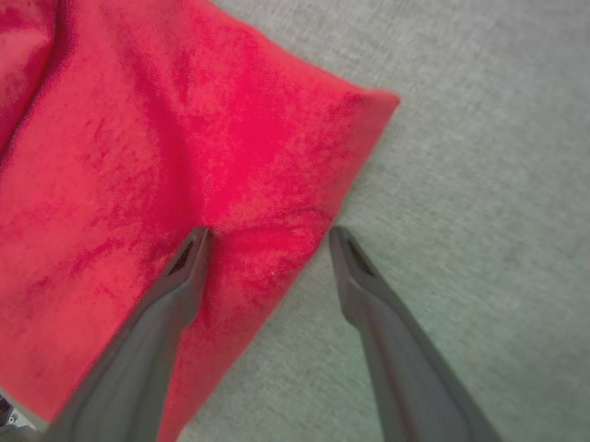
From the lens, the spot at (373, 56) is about 11.1 centimetres away.
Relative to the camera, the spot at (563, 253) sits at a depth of 10.7 centimetres.
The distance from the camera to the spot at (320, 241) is 11.2 centimetres.
